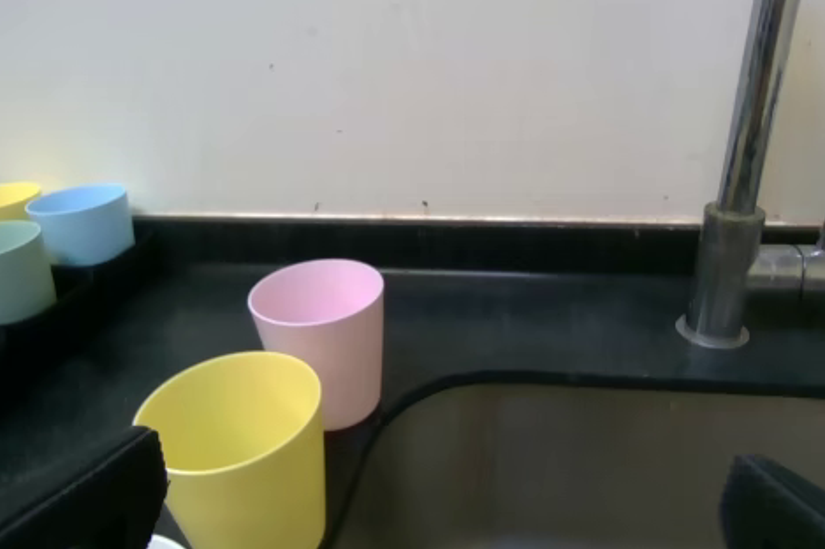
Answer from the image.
Input: How far forward until the jaws are level with the pink cup @ (317, 298)? In inches, please.
Output: 9.2 inches
Input: Are the gripper fingertips closer than 30 inches to the faucet @ (739, 266)? Reply YES or NO.
Output: YES
Input: Is the pink cup @ (317, 298) located at the right of the gripper, in this picture? Reply YES or NO.
Output: NO
